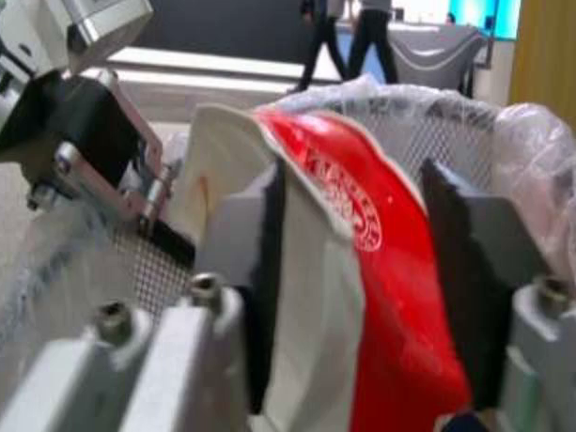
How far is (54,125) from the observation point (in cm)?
21.3

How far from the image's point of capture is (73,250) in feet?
0.736

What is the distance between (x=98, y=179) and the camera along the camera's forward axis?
217 mm

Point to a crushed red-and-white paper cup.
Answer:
[359,285]

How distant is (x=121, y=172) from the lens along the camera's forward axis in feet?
0.749

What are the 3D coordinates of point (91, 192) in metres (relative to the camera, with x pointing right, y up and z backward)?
(-0.091, 0.008, -0.219)

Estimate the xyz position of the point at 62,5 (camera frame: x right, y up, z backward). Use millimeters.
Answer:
(-105, 74, -218)

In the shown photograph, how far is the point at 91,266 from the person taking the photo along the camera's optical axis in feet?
0.758

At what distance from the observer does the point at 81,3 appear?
0.223 meters

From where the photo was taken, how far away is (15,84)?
200 millimetres

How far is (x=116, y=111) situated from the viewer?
22.0cm
